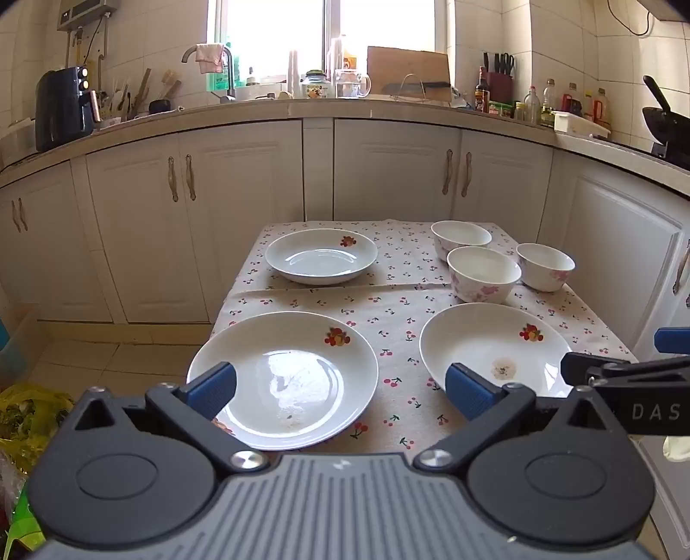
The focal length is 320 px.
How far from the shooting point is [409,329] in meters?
0.384

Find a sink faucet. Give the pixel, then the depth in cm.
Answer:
[230, 77], 98.4 cm

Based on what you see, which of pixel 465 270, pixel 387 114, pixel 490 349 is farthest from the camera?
pixel 387 114

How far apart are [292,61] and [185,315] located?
1.065 m

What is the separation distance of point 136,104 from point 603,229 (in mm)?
1824

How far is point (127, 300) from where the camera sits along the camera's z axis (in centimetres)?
102.9

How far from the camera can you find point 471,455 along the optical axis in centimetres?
6.1

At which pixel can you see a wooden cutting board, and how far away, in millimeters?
(408, 69), 1065 millimeters

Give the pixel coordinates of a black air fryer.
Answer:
(62, 107)

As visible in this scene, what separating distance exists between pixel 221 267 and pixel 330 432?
2.896 ft

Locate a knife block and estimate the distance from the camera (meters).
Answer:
(497, 79), 1.053 meters

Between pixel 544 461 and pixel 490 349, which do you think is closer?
pixel 544 461

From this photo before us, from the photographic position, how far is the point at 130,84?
0.989 m

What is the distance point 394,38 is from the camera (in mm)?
1117

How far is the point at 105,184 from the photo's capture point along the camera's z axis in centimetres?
79.9

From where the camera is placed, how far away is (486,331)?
1.171 ft

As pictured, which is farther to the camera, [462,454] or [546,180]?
[546,180]

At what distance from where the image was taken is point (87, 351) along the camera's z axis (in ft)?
3.449

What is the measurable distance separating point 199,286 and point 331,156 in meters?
0.612

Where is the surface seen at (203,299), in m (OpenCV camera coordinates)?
(-0.485, 0.035, 1.056)

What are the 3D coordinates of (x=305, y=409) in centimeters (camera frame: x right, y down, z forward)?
(-3.3, 11.0, 27.8)
